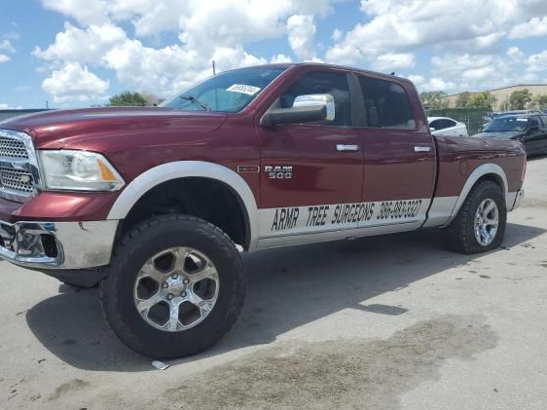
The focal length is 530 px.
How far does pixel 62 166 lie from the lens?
3.04m

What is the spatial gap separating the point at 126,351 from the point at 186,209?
1.09 meters

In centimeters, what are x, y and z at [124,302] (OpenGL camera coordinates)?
(-88, -57, -310)

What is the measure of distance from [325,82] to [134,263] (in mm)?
2318

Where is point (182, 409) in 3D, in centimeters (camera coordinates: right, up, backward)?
(-48, -107, -276)

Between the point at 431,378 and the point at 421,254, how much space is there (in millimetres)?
3045

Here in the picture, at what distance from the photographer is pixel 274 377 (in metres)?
3.10

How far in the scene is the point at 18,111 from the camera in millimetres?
46648

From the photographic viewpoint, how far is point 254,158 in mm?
3712

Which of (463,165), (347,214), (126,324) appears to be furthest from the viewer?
(463,165)

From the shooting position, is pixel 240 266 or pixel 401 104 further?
pixel 401 104

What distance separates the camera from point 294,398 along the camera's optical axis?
112 inches

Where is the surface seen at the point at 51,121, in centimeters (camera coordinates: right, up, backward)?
(-137, 51, -322)

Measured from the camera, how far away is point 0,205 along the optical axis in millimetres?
3365

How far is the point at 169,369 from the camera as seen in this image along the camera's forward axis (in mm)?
3237

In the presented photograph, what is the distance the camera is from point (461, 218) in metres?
5.77

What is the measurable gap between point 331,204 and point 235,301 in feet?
4.03

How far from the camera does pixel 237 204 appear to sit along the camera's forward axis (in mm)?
3803

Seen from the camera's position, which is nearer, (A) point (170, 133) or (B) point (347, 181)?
(A) point (170, 133)

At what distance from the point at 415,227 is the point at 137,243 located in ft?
10.1

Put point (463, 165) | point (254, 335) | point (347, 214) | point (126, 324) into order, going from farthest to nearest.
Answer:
point (463, 165)
point (347, 214)
point (254, 335)
point (126, 324)

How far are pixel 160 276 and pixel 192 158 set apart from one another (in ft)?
2.53

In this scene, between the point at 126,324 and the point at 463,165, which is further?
the point at 463,165
